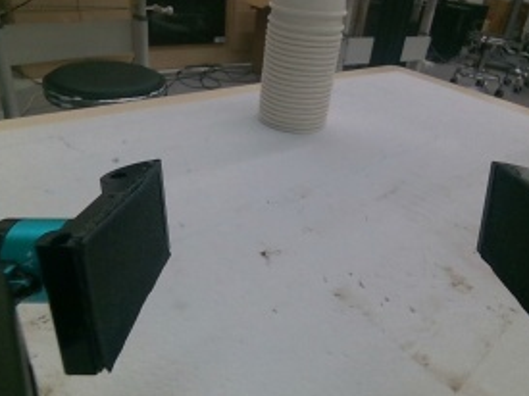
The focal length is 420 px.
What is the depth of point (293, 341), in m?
0.198
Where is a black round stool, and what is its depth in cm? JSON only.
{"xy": [89, 83], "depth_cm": 108.3}
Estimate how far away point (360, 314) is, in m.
0.218
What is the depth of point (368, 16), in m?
2.389
